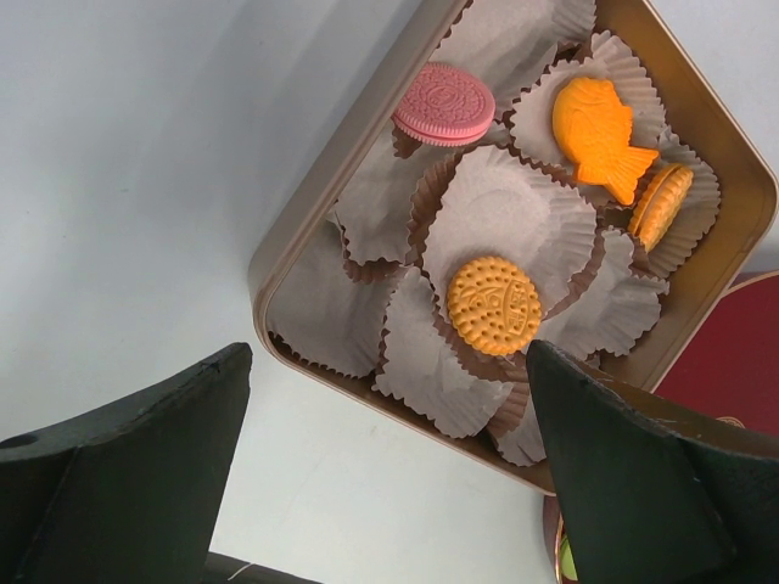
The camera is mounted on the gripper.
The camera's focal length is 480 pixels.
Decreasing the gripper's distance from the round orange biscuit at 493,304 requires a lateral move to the right.
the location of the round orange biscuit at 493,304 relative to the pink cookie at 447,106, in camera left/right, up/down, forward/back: 2.6 cm to the right, 8.0 cm down and 3.8 cm forward
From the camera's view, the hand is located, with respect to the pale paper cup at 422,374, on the left.
